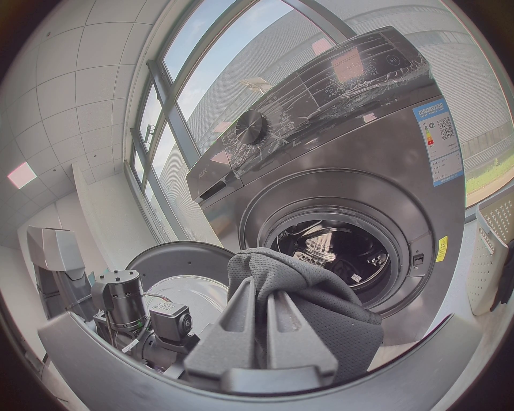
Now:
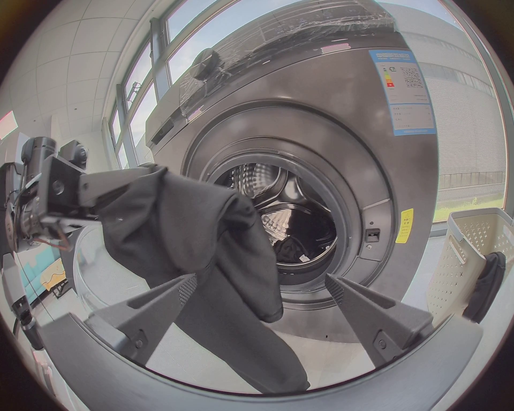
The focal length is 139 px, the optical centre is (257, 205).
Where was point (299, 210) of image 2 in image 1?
[342, 231]
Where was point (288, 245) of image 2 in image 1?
[339, 267]
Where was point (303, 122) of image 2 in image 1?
[360, 183]
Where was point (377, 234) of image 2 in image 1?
[421, 258]
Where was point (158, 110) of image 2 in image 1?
[201, 166]
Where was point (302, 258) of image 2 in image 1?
[354, 277]
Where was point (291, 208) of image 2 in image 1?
[334, 231]
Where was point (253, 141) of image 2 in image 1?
[315, 200]
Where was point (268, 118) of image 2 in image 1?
[328, 181]
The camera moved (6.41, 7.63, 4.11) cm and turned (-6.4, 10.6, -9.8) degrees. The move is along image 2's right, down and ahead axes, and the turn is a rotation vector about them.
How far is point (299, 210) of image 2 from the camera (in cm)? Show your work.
In image 1: (342, 231)
Lens distortion: too large to triangulate
Depth by eye ~ 52.6 cm
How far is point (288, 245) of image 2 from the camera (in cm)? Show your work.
In image 1: (339, 267)
Lens distortion: too large to triangulate
Depth by eye ~ 44.4 cm
